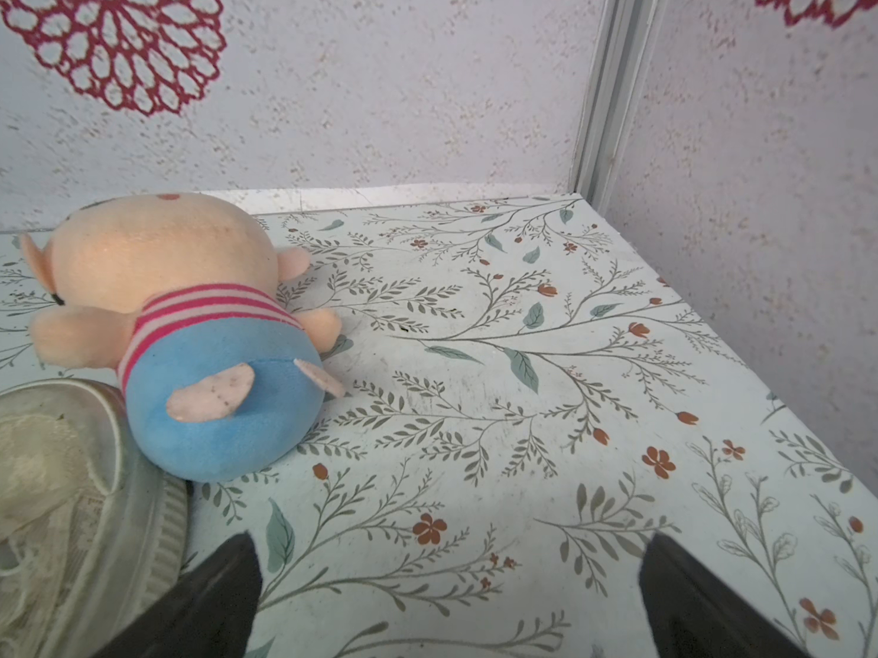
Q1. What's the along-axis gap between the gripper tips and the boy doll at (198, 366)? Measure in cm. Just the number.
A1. 7.5

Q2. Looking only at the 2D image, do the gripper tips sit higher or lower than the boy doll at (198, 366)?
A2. lower

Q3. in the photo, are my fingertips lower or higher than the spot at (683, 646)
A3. higher

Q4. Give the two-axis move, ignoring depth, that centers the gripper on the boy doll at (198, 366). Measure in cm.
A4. 10.4 to the left, 0.5 up

